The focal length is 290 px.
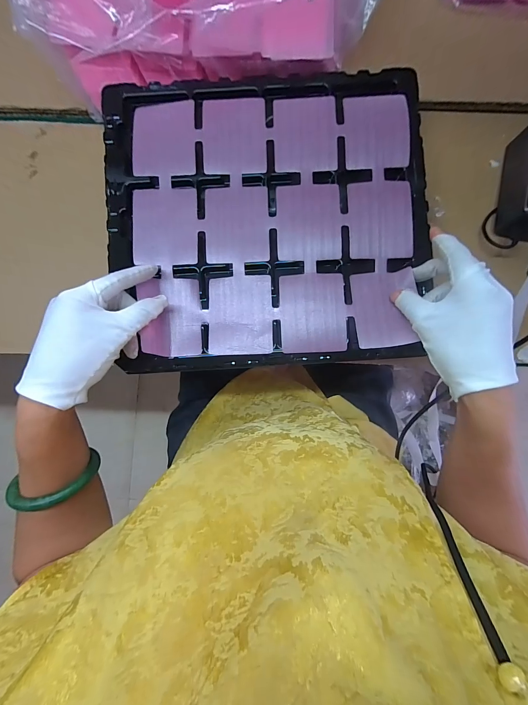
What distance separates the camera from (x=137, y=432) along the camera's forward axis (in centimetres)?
114.4

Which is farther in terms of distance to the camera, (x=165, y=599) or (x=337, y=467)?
(x=337, y=467)

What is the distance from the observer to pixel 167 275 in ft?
1.093

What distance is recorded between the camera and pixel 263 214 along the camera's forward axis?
0.335 meters

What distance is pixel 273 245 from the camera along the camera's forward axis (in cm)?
33.2

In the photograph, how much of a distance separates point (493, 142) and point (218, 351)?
47.2cm

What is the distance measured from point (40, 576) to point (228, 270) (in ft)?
1.003

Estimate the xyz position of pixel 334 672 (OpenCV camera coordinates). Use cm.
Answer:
(3.3, 15.2, 13.7)

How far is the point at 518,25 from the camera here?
1.300 ft

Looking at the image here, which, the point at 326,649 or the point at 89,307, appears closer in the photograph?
the point at 326,649

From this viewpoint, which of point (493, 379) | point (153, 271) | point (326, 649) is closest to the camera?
point (326, 649)

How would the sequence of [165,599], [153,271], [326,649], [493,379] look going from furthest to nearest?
[153,271] > [493,379] > [165,599] > [326,649]

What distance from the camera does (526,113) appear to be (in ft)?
1.271

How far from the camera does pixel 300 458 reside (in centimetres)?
25.2

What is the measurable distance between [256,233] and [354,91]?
8.14 inches

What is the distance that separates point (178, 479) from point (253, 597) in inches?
4.03

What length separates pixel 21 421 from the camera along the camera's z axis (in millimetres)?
245

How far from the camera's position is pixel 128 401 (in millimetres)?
1185

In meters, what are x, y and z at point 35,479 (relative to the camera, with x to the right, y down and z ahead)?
(-0.207, 0.115, 0.263)

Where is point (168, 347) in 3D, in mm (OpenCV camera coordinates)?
(-106, -5, 321)

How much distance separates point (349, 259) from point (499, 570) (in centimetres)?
29.6

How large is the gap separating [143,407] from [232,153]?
102.4cm

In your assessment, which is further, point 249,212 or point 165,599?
point 249,212
